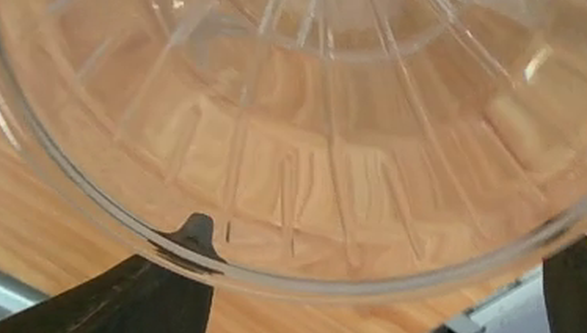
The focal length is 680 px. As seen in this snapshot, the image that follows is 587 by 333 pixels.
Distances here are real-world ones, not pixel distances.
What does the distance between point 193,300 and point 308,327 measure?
4.97 inches

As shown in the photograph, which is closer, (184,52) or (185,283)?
(185,283)

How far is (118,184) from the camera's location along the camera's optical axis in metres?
0.204

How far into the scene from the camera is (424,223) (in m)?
0.206

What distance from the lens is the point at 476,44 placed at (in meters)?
0.180

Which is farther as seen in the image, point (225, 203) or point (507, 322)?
point (507, 322)

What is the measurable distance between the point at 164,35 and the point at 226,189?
48 mm

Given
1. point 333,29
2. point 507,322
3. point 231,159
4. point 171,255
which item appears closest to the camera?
point 171,255

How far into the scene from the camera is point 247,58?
0.604 feet

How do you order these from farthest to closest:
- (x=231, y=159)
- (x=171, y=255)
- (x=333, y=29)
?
(x=231, y=159), (x=333, y=29), (x=171, y=255)

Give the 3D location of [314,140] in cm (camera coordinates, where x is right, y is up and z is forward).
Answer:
(0.7, 0.7, 19.4)

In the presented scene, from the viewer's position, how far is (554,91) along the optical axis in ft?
0.611

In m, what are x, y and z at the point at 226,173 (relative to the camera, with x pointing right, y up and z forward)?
(-0.019, -0.002, 0.201)

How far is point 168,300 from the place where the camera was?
4.97 inches

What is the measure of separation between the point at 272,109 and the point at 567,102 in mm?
85

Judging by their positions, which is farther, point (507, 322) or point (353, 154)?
point (507, 322)

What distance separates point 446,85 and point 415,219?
44 mm

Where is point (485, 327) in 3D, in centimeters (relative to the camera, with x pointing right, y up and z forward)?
(8.9, -7.5, 30.4)

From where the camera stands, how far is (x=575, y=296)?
120mm

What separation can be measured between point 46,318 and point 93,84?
10.2cm

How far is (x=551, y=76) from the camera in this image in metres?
0.184

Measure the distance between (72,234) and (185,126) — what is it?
2.55 inches

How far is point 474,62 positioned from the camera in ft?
0.598
